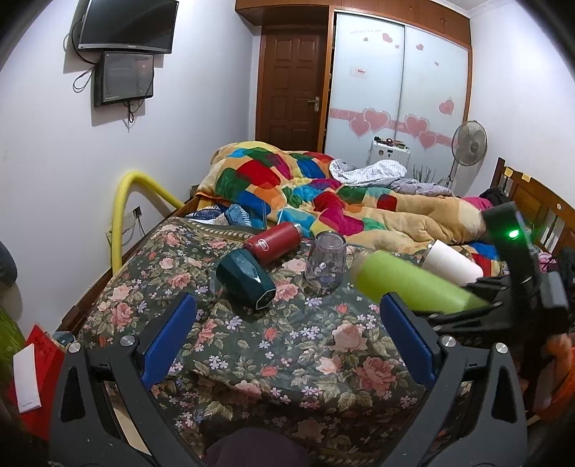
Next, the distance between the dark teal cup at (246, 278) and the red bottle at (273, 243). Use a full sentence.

Going straight from the dark teal cup at (246, 278) to the red bottle at (273, 243) covers 10.8 cm.

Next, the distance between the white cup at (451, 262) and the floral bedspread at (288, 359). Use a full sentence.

Going straight from the white cup at (451, 262) to the floral bedspread at (288, 359) covers 33.9 cm.

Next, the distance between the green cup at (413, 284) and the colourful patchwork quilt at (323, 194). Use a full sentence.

Going straight from the green cup at (413, 284) to the colourful patchwork quilt at (323, 194) covers 67.5 cm.

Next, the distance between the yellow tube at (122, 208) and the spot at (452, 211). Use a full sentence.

Going straight from the yellow tube at (122, 208) to the spot at (452, 211) covers 157.1 cm.

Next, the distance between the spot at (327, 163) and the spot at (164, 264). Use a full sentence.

Going straight from the spot at (327, 163) to the spot at (164, 264) covers 97.3 cm.

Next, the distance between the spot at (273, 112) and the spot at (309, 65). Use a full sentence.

Going straight from the spot at (273, 112) to the spot at (309, 65) covers 80.0 cm.

